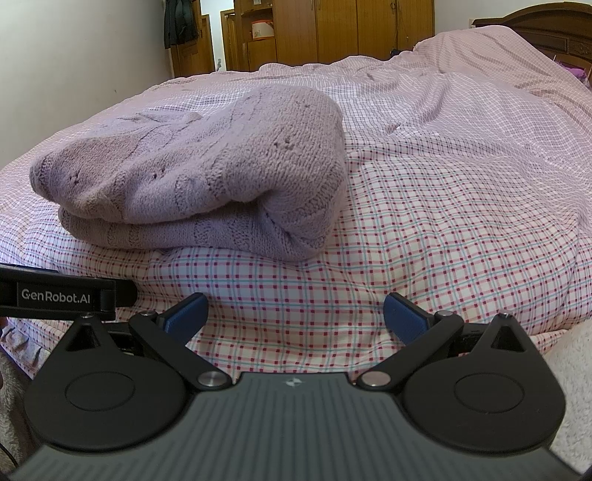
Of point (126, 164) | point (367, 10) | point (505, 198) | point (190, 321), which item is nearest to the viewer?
point (190, 321)

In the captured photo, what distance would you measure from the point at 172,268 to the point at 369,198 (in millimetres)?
135

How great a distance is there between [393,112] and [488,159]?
20.9 centimetres

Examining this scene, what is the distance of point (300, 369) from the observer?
14.3 cm

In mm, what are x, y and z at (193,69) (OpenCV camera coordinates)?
(-1209, -1923, 2690)

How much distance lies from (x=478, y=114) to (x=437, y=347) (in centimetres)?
56.0

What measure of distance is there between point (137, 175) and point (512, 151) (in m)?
0.415

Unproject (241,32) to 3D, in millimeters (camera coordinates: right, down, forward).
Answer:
(-627, -2310, 2530)

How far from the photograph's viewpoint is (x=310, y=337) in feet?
0.481

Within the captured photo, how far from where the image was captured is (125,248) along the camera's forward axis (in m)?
0.158

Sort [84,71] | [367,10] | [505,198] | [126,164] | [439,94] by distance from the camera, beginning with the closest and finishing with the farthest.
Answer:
[126,164] → [505,198] → [439,94] → [84,71] → [367,10]

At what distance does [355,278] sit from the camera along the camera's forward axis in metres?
0.154

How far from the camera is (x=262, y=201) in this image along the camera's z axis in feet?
0.429

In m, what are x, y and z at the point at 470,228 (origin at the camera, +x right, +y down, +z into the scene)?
(0.121, -0.003, 0.164)

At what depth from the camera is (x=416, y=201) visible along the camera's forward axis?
180 millimetres

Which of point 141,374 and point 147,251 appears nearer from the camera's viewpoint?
point 141,374

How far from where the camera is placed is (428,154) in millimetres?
232

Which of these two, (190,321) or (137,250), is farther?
(137,250)

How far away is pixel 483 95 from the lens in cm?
46.9

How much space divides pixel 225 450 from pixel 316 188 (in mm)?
107

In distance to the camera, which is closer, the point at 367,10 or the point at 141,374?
the point at 141,374

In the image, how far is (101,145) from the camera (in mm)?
144

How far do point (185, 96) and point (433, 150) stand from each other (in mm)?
797
